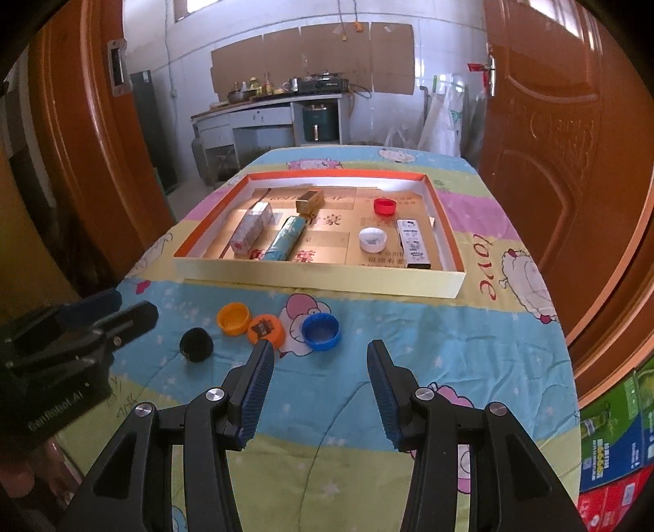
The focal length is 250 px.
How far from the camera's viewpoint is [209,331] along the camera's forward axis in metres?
0.212

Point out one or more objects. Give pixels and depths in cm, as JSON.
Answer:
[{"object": "red cap", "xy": [385, 206], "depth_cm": 30.3}, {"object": "white cap", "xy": [372, 238], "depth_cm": 26.6}, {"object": "black cap", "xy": [196, 344], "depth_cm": 19.1}, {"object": "open orange cap", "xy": [234, 318], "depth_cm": 21.4}, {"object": "blue cap", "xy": [321, 330], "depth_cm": 19.8}, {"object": "shallow cardboard tray", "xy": [319, 282], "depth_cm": 22.9}]

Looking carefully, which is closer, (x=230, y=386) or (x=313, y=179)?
(x=230, y=386)

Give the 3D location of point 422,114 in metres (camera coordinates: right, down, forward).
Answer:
(0.797, -1.323, 1.587)

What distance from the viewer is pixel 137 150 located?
10.23 inches

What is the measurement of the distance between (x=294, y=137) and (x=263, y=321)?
69.06 inches

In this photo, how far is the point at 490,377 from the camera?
15.6 centimetres

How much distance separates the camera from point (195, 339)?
0.634ft

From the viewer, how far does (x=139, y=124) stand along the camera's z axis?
0.810ft

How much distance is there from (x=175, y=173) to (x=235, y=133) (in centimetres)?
131.1

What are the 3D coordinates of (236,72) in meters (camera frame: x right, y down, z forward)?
(-0.779, -1.887, 1.615)

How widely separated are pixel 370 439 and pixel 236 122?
2003mm

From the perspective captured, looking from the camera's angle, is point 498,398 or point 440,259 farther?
point 440,259

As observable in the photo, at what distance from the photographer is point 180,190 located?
2293mm

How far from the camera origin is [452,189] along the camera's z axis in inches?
15.24

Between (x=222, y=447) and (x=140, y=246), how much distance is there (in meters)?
0.371

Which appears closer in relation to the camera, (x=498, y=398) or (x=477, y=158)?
(x=498, y=398)

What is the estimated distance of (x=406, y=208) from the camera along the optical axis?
32.5 centimetres
